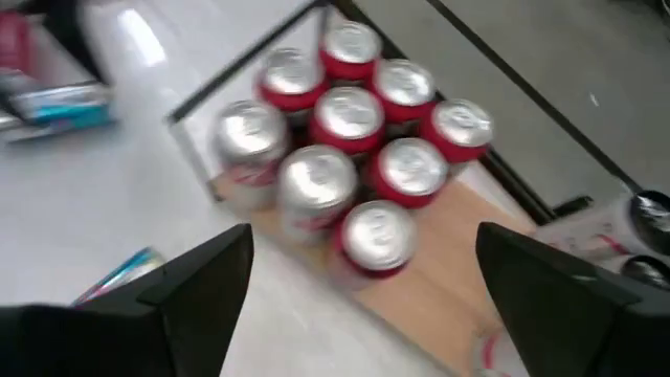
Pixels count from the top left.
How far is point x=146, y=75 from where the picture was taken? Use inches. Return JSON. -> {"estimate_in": 18.9}
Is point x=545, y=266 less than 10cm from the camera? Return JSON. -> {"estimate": true}
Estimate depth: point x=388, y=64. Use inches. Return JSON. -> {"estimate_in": 12.9}
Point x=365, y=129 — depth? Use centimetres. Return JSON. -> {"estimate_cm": 29.4}
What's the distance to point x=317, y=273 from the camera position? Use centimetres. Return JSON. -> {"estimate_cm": 40.5}
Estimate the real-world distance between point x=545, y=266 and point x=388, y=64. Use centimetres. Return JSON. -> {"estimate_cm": 28.3}
